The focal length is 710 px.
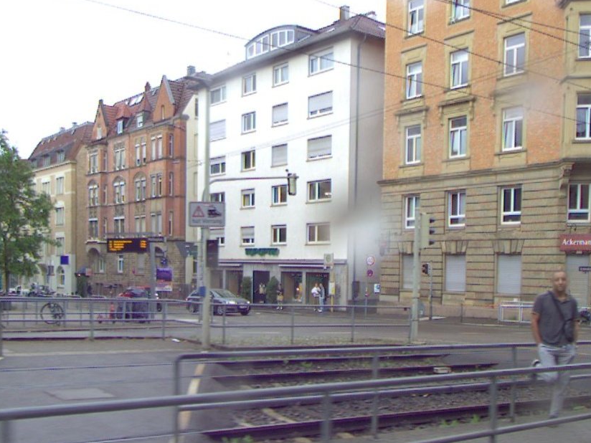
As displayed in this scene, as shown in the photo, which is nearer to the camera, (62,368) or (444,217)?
(62,368)

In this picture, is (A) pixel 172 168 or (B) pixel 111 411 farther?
(A) pixel 172 168

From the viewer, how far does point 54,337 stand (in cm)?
1390

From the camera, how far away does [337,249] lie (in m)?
46.8

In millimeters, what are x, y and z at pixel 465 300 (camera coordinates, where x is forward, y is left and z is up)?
(39227, -9096, -4189)

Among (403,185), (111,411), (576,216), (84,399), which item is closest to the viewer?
(111,411)

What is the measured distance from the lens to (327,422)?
8.34m

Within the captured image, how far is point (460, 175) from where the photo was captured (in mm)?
39960

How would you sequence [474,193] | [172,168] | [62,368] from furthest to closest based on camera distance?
[172,168]
[474,193]
[62,368]

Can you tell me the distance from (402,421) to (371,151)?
1579 inches

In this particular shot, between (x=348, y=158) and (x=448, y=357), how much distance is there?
31603 millimetres

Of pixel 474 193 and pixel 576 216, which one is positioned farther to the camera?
pixel 474 193

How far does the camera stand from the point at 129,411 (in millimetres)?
7628

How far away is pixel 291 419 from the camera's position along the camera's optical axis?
801 centimetres

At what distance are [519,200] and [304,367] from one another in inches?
1083

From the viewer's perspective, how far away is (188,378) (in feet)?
33.0

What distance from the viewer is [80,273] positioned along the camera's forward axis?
76944 millimetres

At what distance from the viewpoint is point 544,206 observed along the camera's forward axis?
3629 centimetres

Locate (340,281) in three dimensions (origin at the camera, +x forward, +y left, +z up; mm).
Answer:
(46368, -2839, -3770)

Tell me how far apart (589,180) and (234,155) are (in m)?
27.3

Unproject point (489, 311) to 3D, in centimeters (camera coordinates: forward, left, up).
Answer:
(3796, -1004, -458)

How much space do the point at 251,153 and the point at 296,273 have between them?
30.8 feet

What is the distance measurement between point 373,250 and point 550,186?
47.5ft
